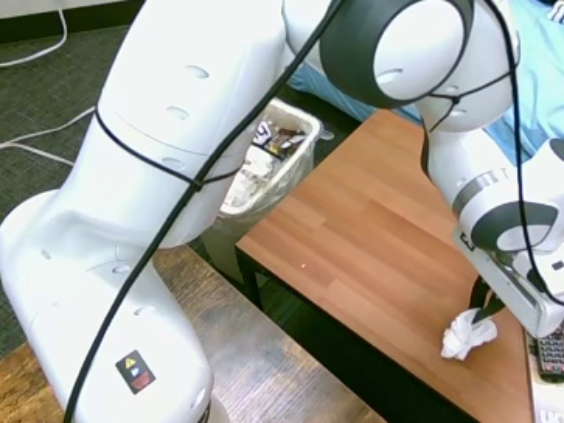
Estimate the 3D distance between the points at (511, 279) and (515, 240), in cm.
15.1
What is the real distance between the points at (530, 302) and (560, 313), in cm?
3.9
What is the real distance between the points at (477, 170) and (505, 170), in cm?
3.2
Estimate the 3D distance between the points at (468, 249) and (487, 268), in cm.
4.1
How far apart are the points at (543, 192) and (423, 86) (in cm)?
37.3
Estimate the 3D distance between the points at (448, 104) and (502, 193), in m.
0.21
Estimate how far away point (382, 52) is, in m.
0.36
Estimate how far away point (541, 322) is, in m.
0.79
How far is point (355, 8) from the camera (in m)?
0.36
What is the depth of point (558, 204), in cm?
71.4
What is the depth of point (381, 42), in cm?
36.0
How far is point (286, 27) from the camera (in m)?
0.42
